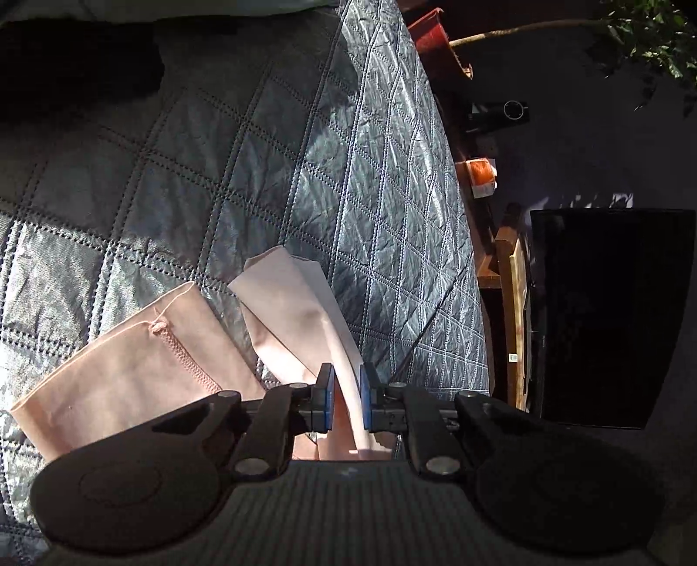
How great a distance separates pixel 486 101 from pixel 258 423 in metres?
1.172

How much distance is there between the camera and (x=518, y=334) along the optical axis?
101.0 cm

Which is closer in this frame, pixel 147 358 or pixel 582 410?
pixel 147 358

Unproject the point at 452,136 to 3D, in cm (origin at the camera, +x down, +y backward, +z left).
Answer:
(-48.2, -86.5, -32.0)

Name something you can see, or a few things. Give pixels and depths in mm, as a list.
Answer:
- grey quilted bed cover [262,174]: 183 mm
- dark television [610,314]: 883 mm
- pale pink garment [131,383]: 122 mm

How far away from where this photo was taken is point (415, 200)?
0.349 metres

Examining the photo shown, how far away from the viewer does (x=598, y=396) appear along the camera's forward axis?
104.9cm

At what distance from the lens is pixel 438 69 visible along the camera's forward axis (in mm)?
714

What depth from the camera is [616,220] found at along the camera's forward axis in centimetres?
73.2

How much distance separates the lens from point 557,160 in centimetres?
87.7

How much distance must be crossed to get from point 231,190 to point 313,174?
74mm

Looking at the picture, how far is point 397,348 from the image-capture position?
0.311 m

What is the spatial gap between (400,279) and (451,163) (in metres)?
0.237

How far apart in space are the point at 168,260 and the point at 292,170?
10.6cm

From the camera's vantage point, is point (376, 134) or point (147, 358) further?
point (376, 134)

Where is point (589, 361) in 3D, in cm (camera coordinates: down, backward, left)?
(26.6, -102.1, -97.8)

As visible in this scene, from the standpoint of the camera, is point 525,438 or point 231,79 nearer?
point 525,438

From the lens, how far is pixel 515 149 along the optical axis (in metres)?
0.946
